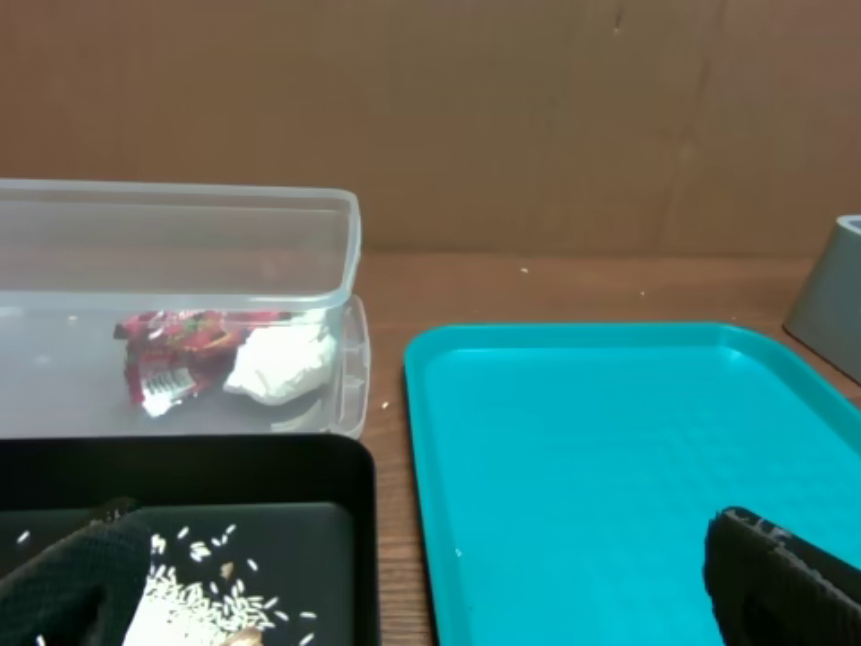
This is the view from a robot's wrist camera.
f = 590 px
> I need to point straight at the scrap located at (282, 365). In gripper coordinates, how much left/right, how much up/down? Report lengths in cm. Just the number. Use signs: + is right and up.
[-8.9, -10.3]
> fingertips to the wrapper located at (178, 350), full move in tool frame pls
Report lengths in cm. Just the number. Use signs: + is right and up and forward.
[-13.8, -8.1, 20.9]
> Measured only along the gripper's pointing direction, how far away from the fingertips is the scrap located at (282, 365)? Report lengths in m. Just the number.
0.233
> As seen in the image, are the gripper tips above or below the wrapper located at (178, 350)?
Below
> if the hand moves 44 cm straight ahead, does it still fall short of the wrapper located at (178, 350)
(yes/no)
No
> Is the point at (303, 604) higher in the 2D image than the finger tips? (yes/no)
No
